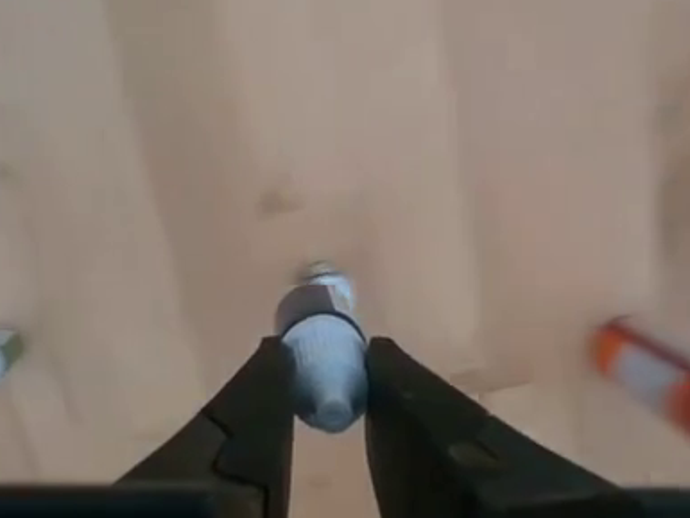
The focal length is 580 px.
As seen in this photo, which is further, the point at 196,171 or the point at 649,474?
the point at 649,474

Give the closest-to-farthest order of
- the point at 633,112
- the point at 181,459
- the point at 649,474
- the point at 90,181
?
the point at 181,459, the point at 90,181, the point at 633,112, the point at 649,474

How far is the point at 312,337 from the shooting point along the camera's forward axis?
0.10m

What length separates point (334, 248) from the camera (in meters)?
0.28

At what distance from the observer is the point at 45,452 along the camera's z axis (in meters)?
0.27

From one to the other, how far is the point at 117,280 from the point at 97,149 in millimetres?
60

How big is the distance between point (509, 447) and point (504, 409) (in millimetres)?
256

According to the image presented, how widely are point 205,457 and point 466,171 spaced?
0.788 ft

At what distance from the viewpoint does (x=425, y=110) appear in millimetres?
273

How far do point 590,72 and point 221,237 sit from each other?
18.6 centimetres

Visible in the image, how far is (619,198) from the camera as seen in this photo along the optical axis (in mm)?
297

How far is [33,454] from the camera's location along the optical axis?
0.27m

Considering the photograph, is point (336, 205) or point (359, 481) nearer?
point (336, 205)

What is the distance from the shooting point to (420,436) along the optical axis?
75 millimetres

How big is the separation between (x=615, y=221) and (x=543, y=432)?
11.5 cm

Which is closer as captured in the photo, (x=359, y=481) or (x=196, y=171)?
(x=196, y=171)

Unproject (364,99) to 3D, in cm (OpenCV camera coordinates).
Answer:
(0.8, -7.2, 26.7)

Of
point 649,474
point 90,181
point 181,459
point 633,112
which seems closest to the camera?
point 181,459

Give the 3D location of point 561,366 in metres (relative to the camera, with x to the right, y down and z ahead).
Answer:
(0.110, 0.055, 0.310)

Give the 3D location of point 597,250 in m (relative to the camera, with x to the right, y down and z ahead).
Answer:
(0.123, -0.004, 0.301)

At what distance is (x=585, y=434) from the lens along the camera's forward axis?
0.32 m

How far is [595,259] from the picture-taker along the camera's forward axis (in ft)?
0.99

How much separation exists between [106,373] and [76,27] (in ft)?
0.52
